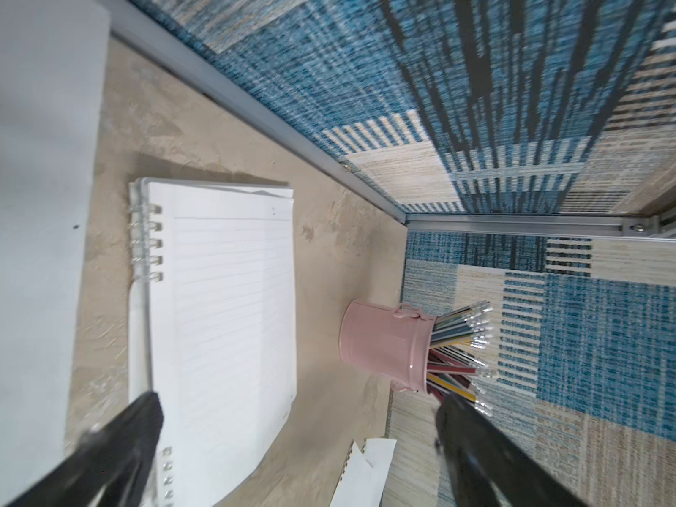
Depth-wise, along the approach, the pink pen cup at <385, 346> lies in front of the fingers by 203 millimetres.
Centering the tool tip on the pink pen cup at <385, 346> calls for a sideways translation of 103 millimetres right.
